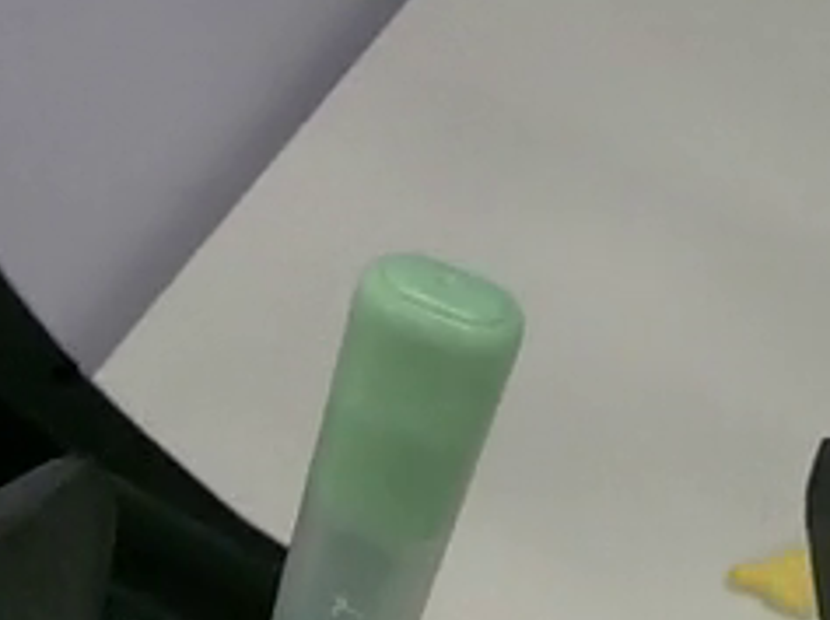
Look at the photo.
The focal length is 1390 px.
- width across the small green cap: 0.9 inches.
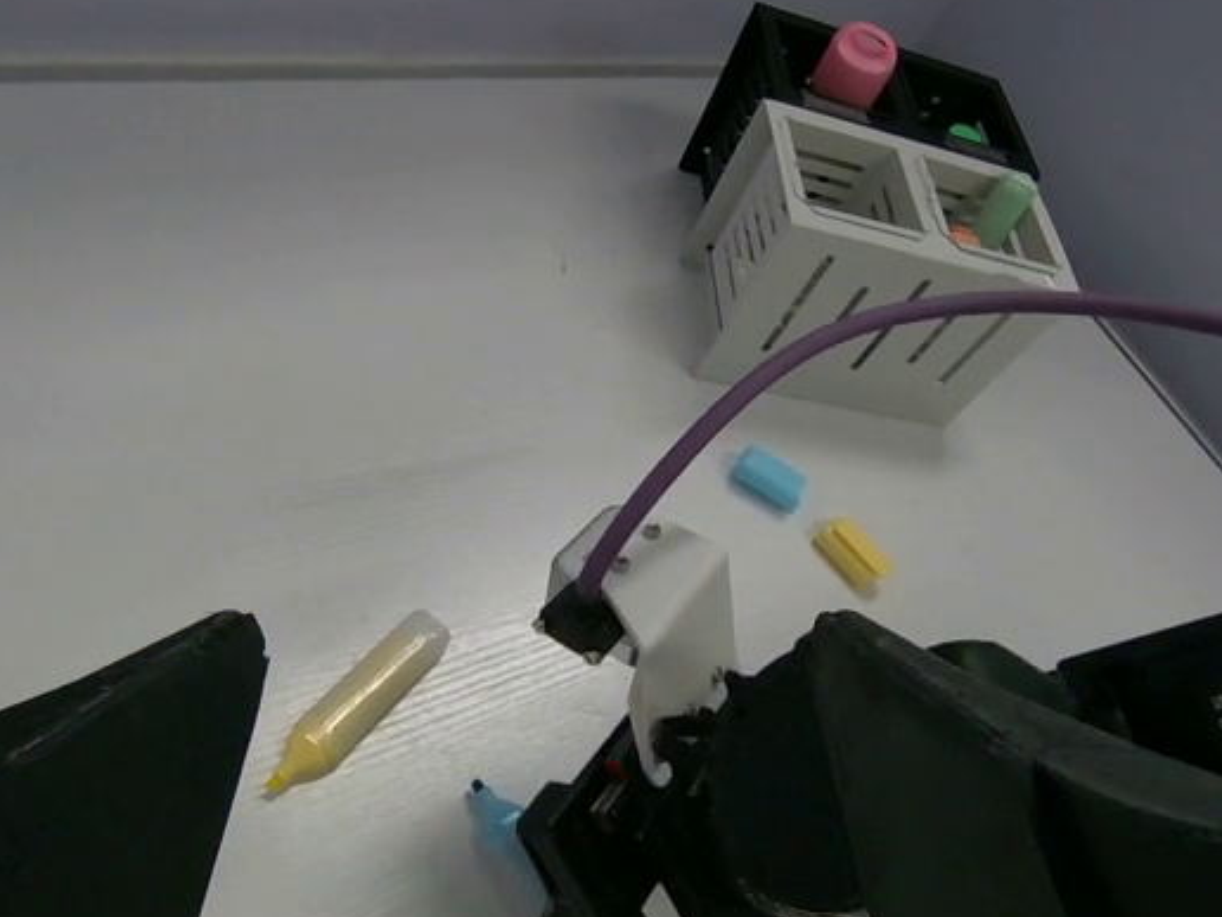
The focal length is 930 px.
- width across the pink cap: 1.6 inches.
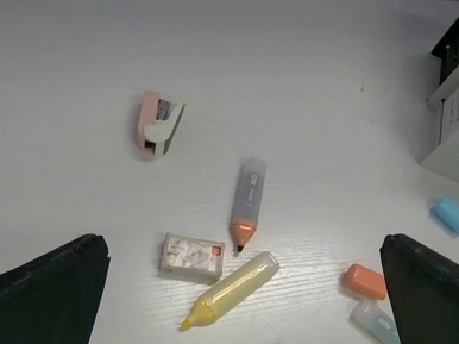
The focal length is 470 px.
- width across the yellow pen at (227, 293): 1.0 inches.
